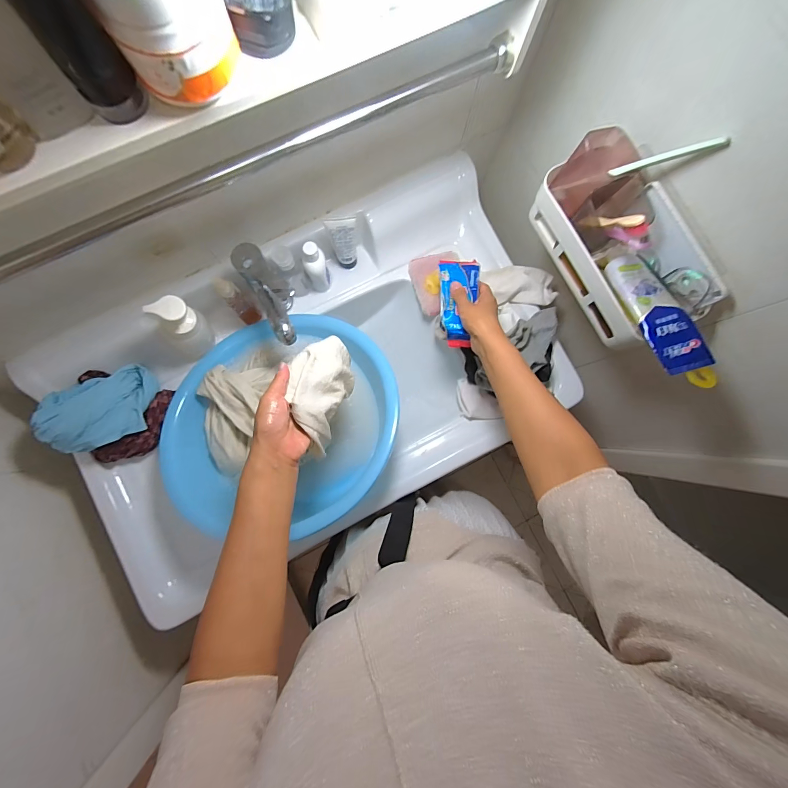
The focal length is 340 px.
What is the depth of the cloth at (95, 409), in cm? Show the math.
Endpoints: (34, 437), (160, 387)
Real span ~ 20.7 cm
Apparent span = sqrt((160 - 34)**2 + (437 - 387)**2) = 136 px
Depth = focal length * real span / apparent span = 340 * 20.7 / 136 = 51.8 cm
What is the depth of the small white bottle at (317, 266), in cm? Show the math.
Endpoints: (308, 241), (322, 292)
Real span ~ 9.1 cm
Apparent span = sqrt((322 - 308)**2 + (292 - 241)**2) = 53 px
Depth = focal length * real span / apparent span = 340 * 9.1 / 53 = 58.4 cm
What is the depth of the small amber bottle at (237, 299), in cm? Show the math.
Endpoints: (218, 278), (257, 322)
Real span ~ 9.6 cm
Apparent span = sqrt((257 - 218)**2 + (322 - 278)**2) = 59 px
Depth = focal length * real span / apparent span = 340 * 9.6 / 59 = 55.3 cm
